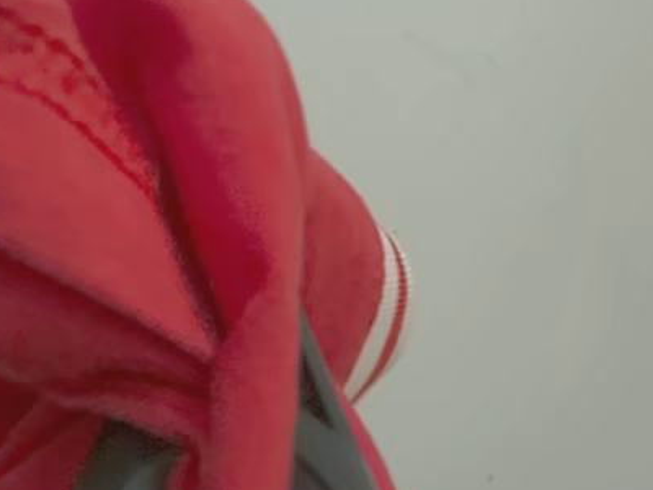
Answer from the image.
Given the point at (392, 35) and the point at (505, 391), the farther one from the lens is the point at (505, 391).
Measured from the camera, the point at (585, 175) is 54.3 cm away.
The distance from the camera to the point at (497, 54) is 50.5 cm.
